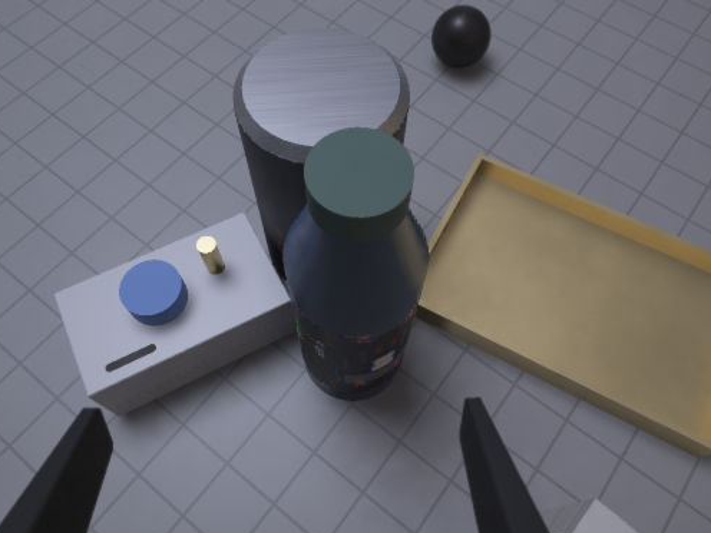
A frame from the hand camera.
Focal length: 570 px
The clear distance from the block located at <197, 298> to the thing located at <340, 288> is 0.2 inches.
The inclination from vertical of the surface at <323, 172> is 90°.
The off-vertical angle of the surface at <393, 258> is 22°.
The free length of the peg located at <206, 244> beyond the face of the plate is 0.8 inches.
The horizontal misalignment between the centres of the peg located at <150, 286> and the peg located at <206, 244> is 1.2 inches.
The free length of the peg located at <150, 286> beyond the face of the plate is 0.5 inches.
